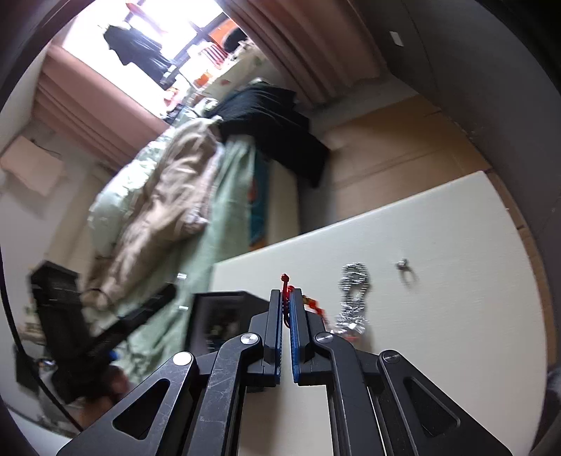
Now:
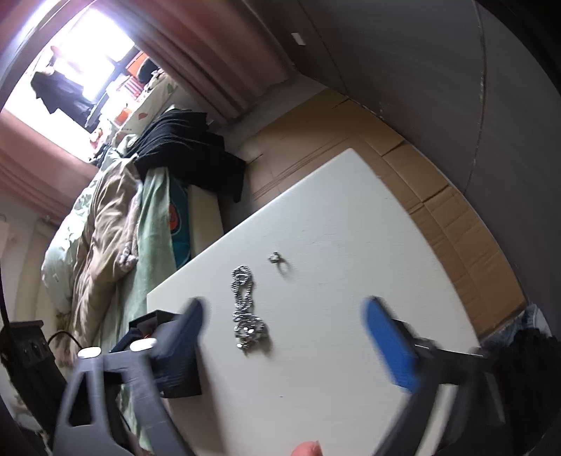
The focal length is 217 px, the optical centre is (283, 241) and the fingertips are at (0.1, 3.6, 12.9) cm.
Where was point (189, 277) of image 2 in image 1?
[281, 259]
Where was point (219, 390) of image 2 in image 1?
[290, 393]
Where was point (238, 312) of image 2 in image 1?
[346, 313]
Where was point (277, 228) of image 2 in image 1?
[403, 233]
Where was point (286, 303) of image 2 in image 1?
[405, 315]
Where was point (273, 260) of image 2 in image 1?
[400, 266]
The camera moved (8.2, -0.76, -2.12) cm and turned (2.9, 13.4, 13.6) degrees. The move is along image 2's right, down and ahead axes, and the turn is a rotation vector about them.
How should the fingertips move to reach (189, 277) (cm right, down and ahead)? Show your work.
Match in image 1: (281, 259)
Lens distortion: too large to triangulate
Depth by eye: about 30.6 cm
Right of the camera: about -14.4 cm
Down from the camera: about 5.6 cm
Offset = (right, down, depth) - fingertips = (-14.4, 5.6, 30.6) - (0.1, 3.6, 12.9) = (-14.5, 2.0, 17.7) cm
Between the fingers? no
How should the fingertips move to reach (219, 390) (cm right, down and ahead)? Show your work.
Match in image 1: (290, 393)
Lens distortion: too large to triangulate
Depth by eye: about 20.9 cm
Right of the camera: about -7.9 cm
Down from the camera: about 18.3 cm
Offset = (right, down, depth) - fingertips = (-7.9, 18.3, 20.9) - (0.1, 3.6, 12.9) = (-8.0, 14.7, 8.0) cm
Between the fingers? no
